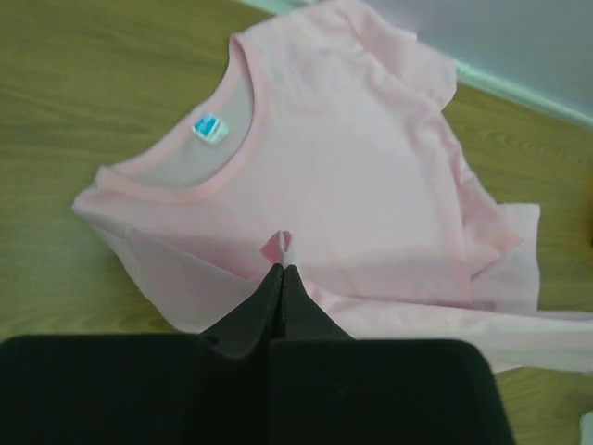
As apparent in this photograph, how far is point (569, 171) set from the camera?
0.590 m

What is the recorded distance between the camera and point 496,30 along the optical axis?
0.425 m

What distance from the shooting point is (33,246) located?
275mm

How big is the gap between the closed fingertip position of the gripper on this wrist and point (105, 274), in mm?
211

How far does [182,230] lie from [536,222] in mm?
510

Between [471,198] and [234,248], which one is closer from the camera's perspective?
[234,248]

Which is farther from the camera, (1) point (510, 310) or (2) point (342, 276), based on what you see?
(1) point (510, 310)

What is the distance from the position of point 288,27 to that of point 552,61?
0.358 m

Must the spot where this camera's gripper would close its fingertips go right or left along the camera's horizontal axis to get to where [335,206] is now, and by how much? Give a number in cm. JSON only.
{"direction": "right", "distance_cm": 4.6}

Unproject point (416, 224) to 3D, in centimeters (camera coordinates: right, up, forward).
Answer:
(14.2, 0.3, 43.9)

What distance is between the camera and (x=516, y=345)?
1.225ft

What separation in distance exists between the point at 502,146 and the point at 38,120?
55.8 cm

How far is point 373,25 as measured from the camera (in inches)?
16.88

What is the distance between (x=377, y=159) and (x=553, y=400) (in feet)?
1.439

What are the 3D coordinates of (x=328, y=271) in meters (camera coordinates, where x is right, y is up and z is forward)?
(0.031, -0.046, 0.381)

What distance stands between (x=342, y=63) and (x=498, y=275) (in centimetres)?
34.7

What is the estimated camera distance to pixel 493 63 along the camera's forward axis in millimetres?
486

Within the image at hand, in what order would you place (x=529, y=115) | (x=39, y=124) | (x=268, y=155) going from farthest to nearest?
(x=529, y=115)
(x=268, y=155)
(x=39, y=124)

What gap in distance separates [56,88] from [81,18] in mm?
68

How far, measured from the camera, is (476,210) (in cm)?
48.6

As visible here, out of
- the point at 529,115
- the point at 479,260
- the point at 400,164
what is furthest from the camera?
the point at 529,115

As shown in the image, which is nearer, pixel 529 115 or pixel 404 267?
pixel 404 267

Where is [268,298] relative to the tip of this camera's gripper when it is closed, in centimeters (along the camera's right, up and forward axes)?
(-0.2, -0.2, -4.5)

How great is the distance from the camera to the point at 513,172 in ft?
1.732

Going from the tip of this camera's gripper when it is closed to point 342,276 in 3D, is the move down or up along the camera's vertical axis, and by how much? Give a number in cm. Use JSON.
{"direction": "down", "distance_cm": 3.4}

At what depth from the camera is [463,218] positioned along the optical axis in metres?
0.474

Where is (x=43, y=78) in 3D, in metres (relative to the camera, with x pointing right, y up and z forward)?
(-0.206, 0.120, 0.289)
